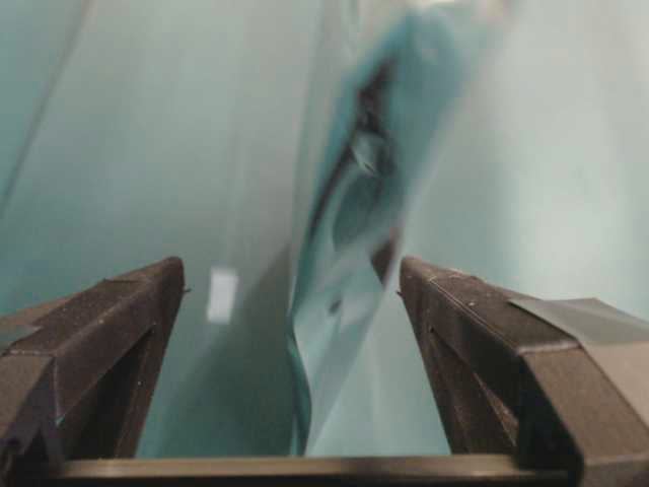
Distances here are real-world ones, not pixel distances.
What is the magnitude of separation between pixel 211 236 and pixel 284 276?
30mm

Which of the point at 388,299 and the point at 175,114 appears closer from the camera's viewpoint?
the point at 388,299

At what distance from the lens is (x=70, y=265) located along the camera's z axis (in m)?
0.217

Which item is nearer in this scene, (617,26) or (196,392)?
(196,392)

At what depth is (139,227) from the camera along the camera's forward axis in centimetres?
22.7

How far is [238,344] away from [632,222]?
0.146 metres

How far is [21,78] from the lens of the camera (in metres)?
0.276

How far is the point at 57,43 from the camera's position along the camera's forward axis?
0.291 m

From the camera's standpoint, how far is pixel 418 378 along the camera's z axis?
19.5 centimetres

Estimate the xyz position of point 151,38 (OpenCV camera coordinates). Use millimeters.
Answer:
(-73, -92, 294)

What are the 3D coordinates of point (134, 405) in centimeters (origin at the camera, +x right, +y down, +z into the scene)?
(-3.5, 3.2, 12.5)

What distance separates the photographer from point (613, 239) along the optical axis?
0.741ft

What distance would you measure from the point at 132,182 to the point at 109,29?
9.8 centimetres

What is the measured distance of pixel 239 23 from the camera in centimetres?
30.0

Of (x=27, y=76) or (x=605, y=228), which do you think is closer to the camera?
(x=605, y=228)

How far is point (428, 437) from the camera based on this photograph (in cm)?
18.5
